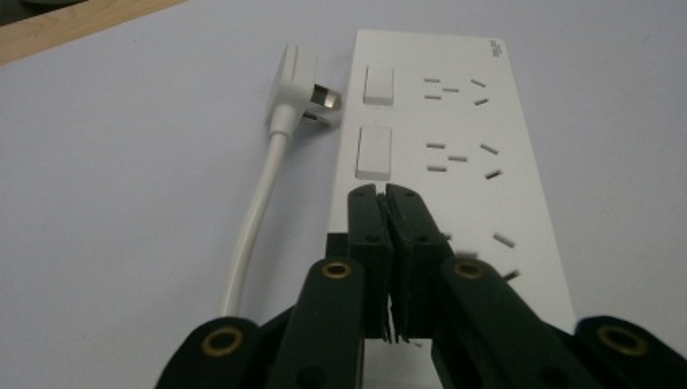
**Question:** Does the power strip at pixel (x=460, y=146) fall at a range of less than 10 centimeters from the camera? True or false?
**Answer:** False

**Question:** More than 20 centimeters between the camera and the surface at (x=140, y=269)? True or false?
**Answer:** False

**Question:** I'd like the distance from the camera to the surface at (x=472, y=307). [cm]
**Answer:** About 6.0 centimeters.

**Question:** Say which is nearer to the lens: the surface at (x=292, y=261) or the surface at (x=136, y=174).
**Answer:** The surface at (x=292, y=261), I think.

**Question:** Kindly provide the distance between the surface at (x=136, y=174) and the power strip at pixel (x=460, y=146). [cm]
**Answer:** Straight line: 15.7 centimeters.

